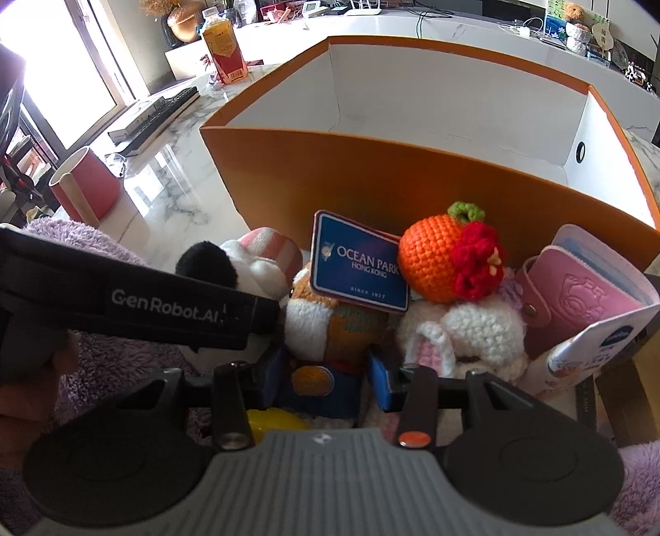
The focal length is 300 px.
The blue Ocean Park tag at (359,271) and the white crochet bunny at (474,330) are 5.9 centimetres apart.
The 3D distance between the red cup at (86,190) and the pink card holder at (578,297) comes to 53.6 centimetres.
Going straight from the surface at (406,84) to the keyboard at (156,115) covers 45.1 centimetres.
Relative to the camera, the pink card holder at (578,297) sits at a depth of 11.0 centimetres.
Relative to the camera, the keyboard at (156,115) is deeper than the surface at (507,327) by 34.2 centimetres.
Of the red cup at (86,190) and the brown plush at (330,325), the camera is closer to the brown plush.
